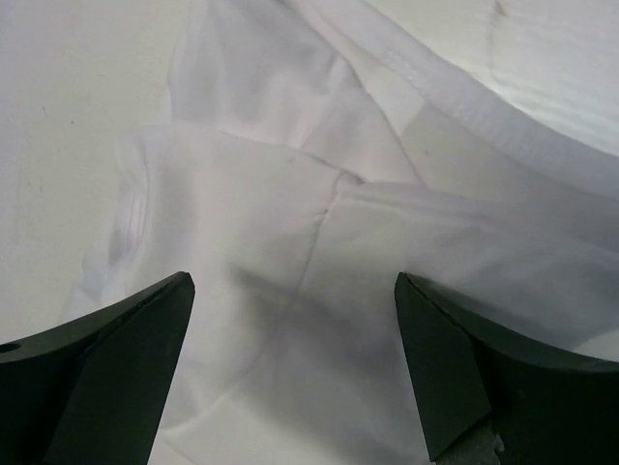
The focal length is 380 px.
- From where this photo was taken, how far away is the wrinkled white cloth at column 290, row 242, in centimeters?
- 17.5 cm
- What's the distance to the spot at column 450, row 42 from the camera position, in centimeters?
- 13.3 cm
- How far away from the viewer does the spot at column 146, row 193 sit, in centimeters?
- 22.4 cm
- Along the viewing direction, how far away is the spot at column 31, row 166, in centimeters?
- 28.9 cm
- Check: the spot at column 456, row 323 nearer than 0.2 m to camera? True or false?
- true
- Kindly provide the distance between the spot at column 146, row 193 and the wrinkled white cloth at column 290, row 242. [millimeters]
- 105 mm
